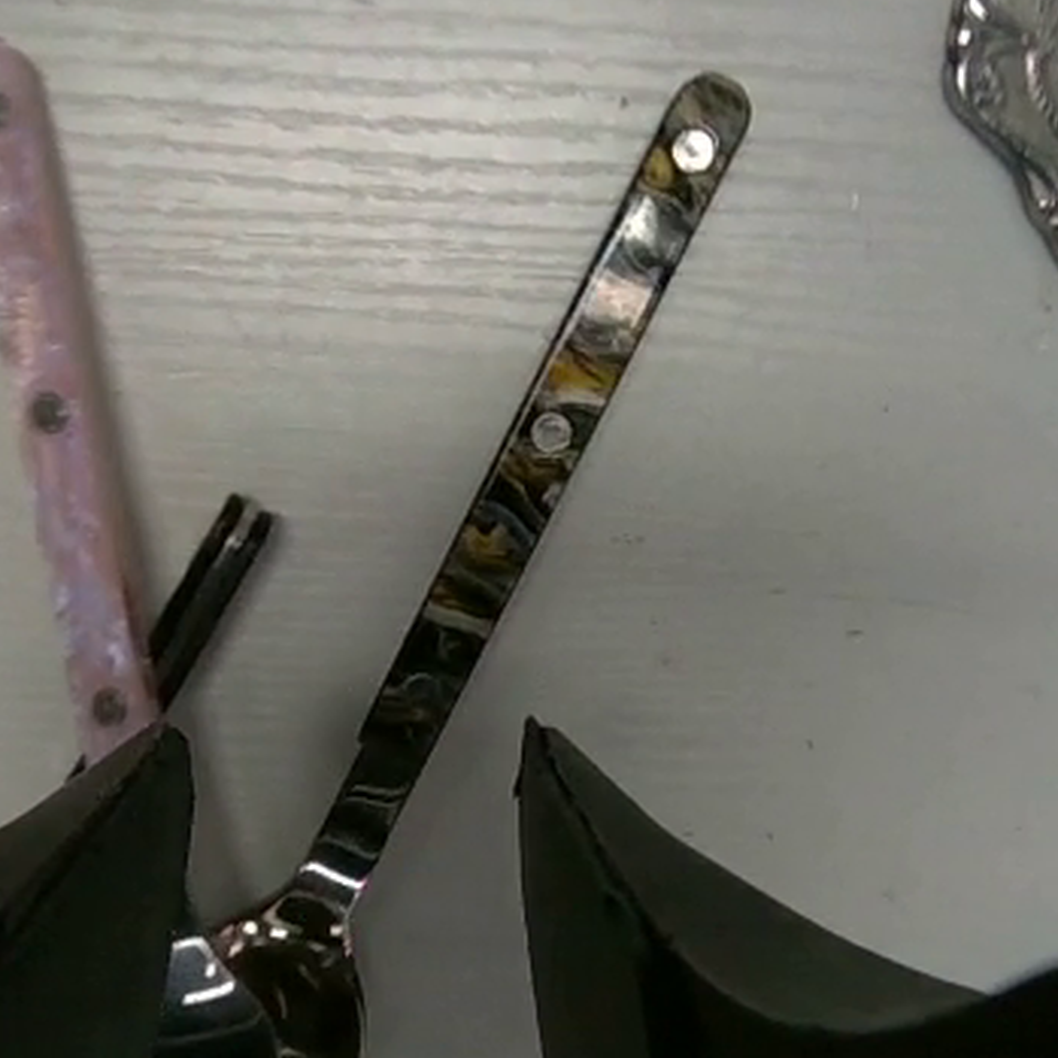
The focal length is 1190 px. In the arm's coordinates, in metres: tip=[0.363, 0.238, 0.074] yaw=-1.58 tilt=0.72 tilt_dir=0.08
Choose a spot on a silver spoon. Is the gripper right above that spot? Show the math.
Silver spoon: at (286, 947)
Going straight down, the gripper lands at: (387, 679)
Error right in the picture ≈ -0.018 m
Error up in the picture ≈ -0.047 m
Picture right, in the arm's axes = (cos(yaw), sin(yaw)) = (cos(-1.58), sin(-1.58)) = (-0.009, -1.000)
Picture up, in the arm's axes = (-sin(yaw), cos(yaw)) = (1.000, -0.009)
Move = error right · picture right + error up · picture up = -0.018 · (-0.009, -1.000) + (-0.047) · (1.000, -0.009) = (-0.047, 0.018) m
Goal = tip + move = (0.363, 0.238) + (-0.047, 0.018) = (0.316, 0.256) m
Distance to move = √((-0.047)² + 0.018²) = 0.050 m
Lined up (within 0.02 m)? 0.050 ≥ 0.02, so no
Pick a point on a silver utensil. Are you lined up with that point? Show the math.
Silver utensil: at (1041, 46)
Going straight down, the gripper lands at: (387, 679)
Error right in the picture ≈ 0.096 m
Error up in the picture ≈ 0.097 m
Picture right, in the arm's axes = (cos(yaw), sin(yaw)) = (cos(-1.58), sin(-1.58)) = (-0.009, -1.000)
Picture up, in the arm's axes = (-sin(yaw), cos(yaw)) = (1.000, -0.009)
Move = error right · picture right + error up · picture up = 0.096 · (-0.009, -1.000) + 0.097 · (1.000, -0.009) = (0.096, -0.097) m
Goal = tip + move = (0.363, 0.238) + (0.096, -0.097) = (0.459, 0.141) m
Distance to move = √(0.096² + (-0.097)²) = 0.136 m
Lined up (within 0.02 m)? 0.136 ≥ 0.02, so no
